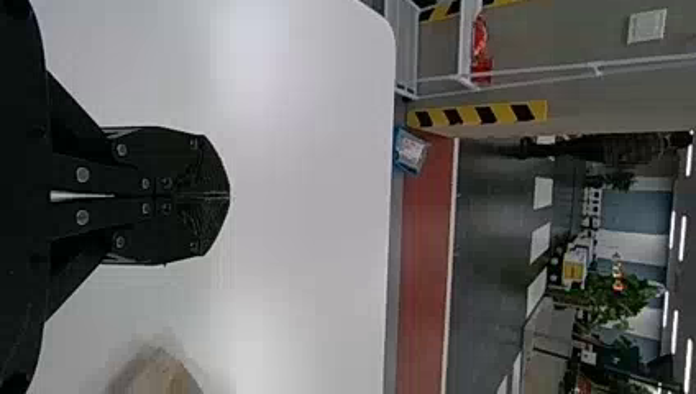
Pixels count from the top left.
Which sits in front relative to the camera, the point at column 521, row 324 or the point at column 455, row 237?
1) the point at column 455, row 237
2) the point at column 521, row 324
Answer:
1) the point at column 455, row 237
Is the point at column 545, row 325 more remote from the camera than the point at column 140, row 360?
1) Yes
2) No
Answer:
1) Yes
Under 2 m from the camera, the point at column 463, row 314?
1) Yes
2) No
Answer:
2) No
